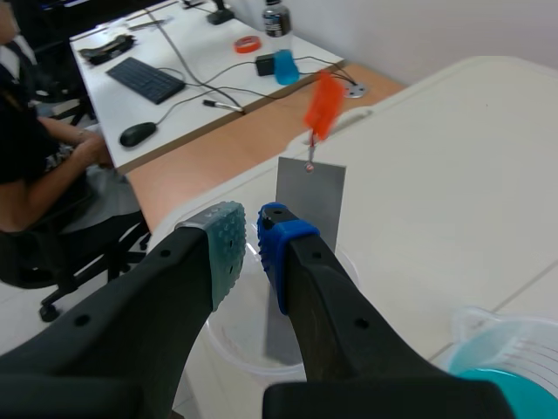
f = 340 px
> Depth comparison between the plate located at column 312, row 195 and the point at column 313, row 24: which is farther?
the point at column 313, row 24
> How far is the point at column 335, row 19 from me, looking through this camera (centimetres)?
93.8 centimetres
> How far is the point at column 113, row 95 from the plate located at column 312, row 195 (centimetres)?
108.6 centimetres
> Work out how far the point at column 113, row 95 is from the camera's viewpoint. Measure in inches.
42.4 inches
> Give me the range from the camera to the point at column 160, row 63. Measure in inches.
45.8 inches
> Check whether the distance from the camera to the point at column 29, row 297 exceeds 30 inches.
yes
